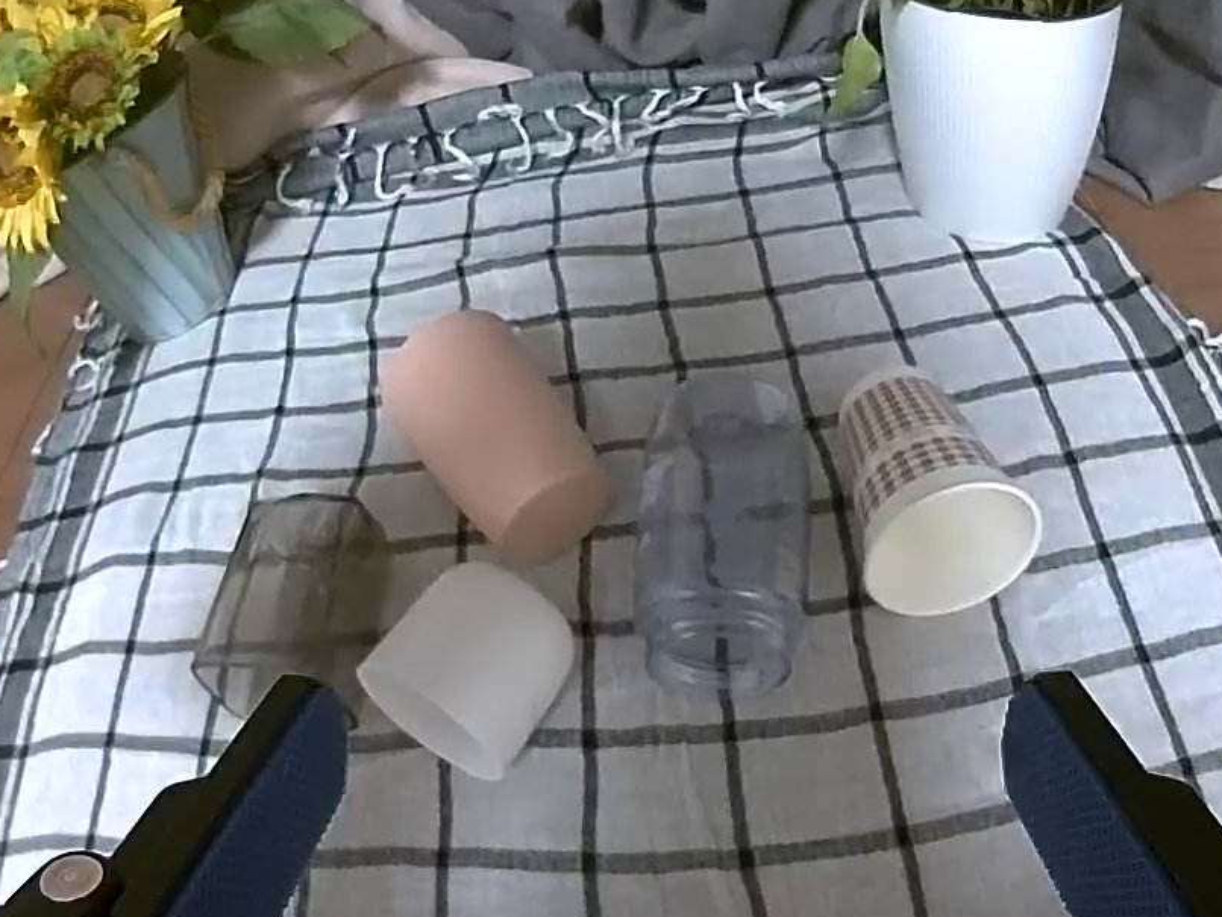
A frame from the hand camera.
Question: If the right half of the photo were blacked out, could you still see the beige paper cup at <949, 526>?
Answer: no

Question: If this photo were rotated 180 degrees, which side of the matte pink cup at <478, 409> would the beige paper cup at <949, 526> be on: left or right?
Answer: left

